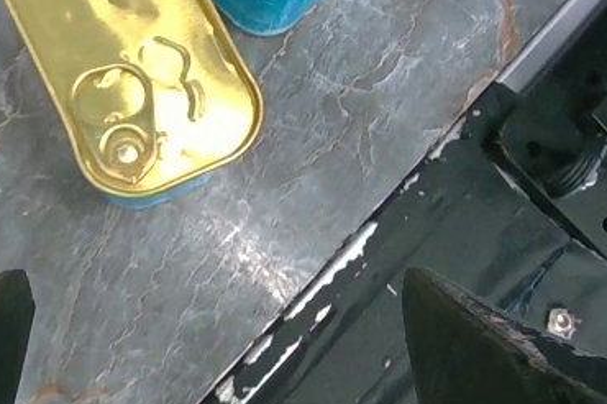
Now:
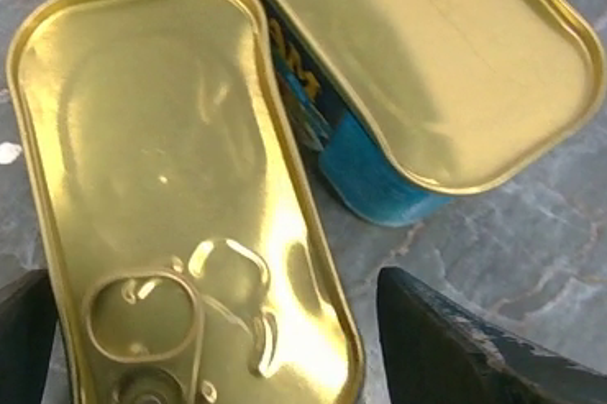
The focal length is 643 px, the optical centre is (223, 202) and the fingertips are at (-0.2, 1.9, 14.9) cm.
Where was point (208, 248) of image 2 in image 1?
[145, 45]
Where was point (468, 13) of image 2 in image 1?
out of view
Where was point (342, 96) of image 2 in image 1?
out of view
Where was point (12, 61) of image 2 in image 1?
out of view
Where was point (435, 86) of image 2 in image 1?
out of view
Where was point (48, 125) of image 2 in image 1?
out of view
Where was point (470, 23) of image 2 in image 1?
out of view
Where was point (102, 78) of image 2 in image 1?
out of view
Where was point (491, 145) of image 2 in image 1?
out of view
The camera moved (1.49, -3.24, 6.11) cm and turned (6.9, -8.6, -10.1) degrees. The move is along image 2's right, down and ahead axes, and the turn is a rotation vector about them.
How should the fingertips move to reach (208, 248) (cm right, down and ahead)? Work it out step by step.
In image 1: (145, 45)
Lens distortion: small
With the camera's turn undone = (145, 45) rotated by (-6.9, 8.6, 10.1) degrees = (263, 123)
Shift in y = 123 - 248 = -125 px
Pixels from centre = 123 - 202 = -79 px
Depth = (focal length × move down - pixels from centre × move ahead) / shift = (643 × (-3.24) - (-79) × 6.11) / (-125) = (-2083.32 - (-482.69)) / (-125) = -1600.63 / (-125) = 12.8 cm
Right of the camera = (x - centre x) × depth / focal length = (208 - 223) × 12.8 / 643 = -0.3 cm
Down from the camera = (y - centre y) × depth / focal length = (248 - 202) × 12.8 / 643 = 0.9 cm
From the fingertips = (right, down, depth) - fingertips = (-0.3, 0.9, 12.8) - (-0.2, 1.9, 14.9) = (-0.1, -1.0, -2.1) cm
Would closing now pinch that exact spot? no
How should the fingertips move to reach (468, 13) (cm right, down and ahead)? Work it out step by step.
In image 1: out of view, so can't triangulate
Depth ≈ 13.9 cm
Right of the camera = (x - centre x) × depth / focal length = (468 - 223) × 13.9 / 643 = 5.3 cm
Down from the camera = (y - centre y) × depth / focal length = (13 - 202) × 13.9 / 643 = -4.1 cm
From the fingertips = (right, down, depth) - fingertips = (5.3, -4.1, 13.9) - (-0.2, 1.9, 14.9) = (5.5, -6.0, -1.0) cm
Would closing now pinch that exact spot? no
